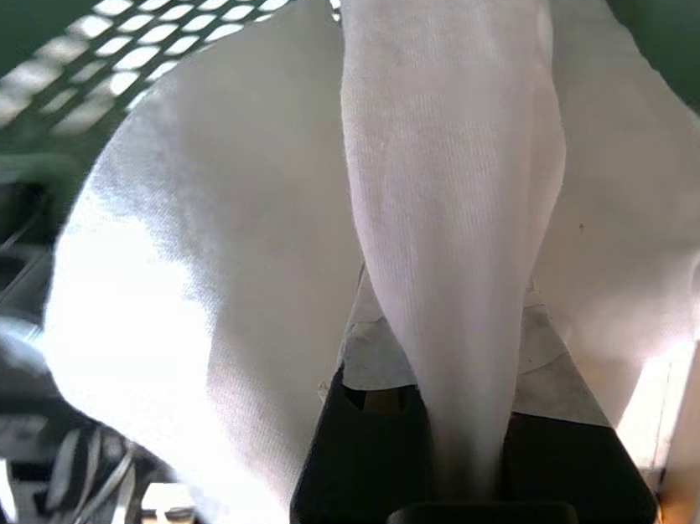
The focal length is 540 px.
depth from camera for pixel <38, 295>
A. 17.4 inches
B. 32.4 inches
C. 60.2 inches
A. 17.4 inches
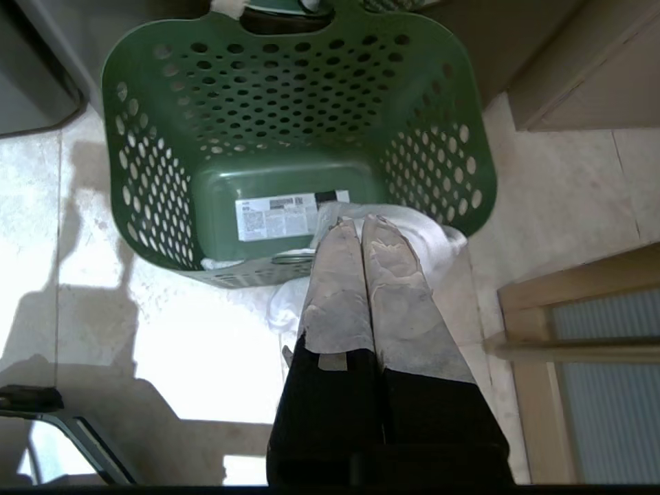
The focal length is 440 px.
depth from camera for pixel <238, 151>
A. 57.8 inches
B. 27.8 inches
B. 27.8 inches
